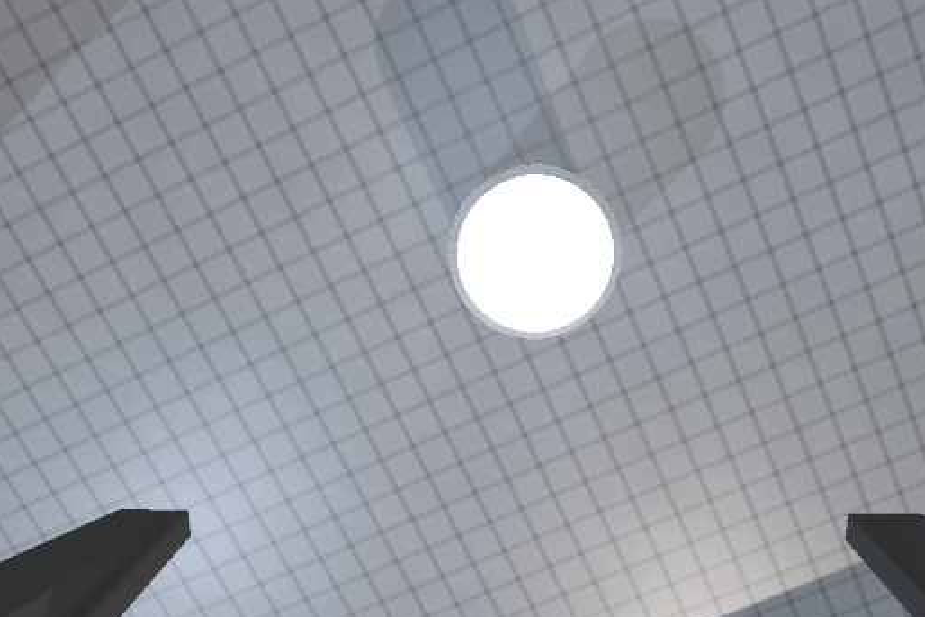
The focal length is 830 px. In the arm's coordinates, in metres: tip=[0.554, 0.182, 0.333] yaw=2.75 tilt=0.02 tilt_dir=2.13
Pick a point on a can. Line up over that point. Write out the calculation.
Can: at (535, 250)
Spot straight below the gripper: (507, 273)
Offset right in the image: about 0.011 m
Offset up in the image: about 0.010 m
Image right, in the arm's axes = (cos(yaw), sin(yaw)) = (cos(2.75), sin(2.75)) = (-0.924, 0.382)
Image up, in the arm's axes = (-sin(yaw), cos(yaw)) = (-0.382, -0.924)
Move = offset right * image right + offset up * image up = 0.011 * (-0.924, 0.382) + 0.010 * (-0.382, -0.924) = (-0.014, -0.005) m
New position = tip + move = (0.554, 0.182) + (-0.014, -0.005) = (0.540, 0.177) m
Distance to move = sqrt((-0.014)^2 + (-0.005)^2) = 0.015 m
Lined up already (within 0.02 m)? 0.015 < 0.02, so yes
